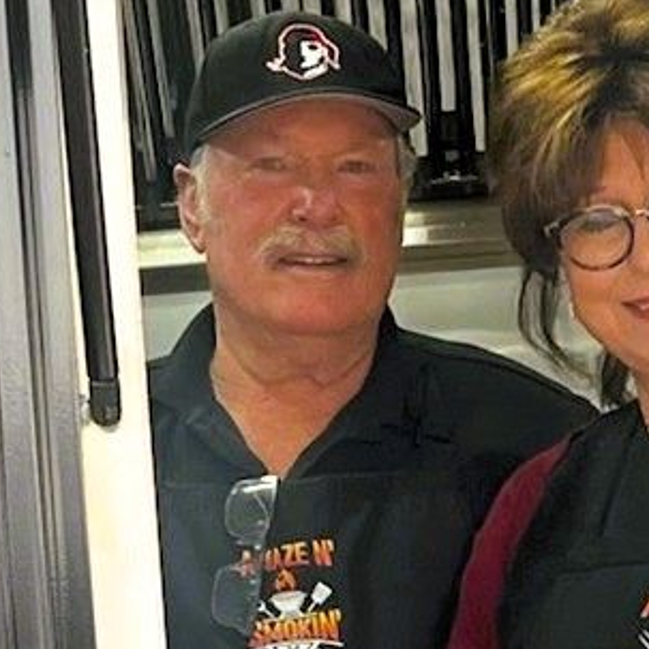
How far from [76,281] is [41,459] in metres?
0.14

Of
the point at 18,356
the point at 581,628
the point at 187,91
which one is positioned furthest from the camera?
the point at 187,91

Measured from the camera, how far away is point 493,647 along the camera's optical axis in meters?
2.69

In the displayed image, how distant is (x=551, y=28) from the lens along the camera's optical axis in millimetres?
2989

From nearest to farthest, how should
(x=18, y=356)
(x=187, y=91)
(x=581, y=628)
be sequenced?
(x=18, y=356) → (x=581, y=628) → (x=187, y=91)

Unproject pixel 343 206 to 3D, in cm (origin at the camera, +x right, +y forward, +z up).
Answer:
(3, 295, 21)

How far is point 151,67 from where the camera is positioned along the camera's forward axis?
10.5ft

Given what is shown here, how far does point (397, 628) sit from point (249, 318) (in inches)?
23.5

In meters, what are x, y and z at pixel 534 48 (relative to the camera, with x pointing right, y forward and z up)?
(0.38, 2.99, 0.50)

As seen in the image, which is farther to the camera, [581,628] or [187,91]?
[187,91]

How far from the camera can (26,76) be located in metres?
1.26

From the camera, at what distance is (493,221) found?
3.03 metres

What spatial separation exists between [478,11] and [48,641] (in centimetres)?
211

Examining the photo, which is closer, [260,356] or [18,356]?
[18,356]

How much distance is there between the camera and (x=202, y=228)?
294cm

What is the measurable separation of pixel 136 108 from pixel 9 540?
164 centimetres

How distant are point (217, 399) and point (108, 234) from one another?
1.60 metres

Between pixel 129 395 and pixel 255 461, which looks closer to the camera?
pixel 129 395

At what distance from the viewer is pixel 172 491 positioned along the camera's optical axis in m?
2.67

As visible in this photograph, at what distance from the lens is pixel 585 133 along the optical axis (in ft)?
9.23

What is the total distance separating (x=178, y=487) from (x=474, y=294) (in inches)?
28.1

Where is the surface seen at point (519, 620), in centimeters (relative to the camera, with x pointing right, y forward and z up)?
(31, 268, -48)

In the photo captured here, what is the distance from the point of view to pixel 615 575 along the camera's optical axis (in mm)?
2647
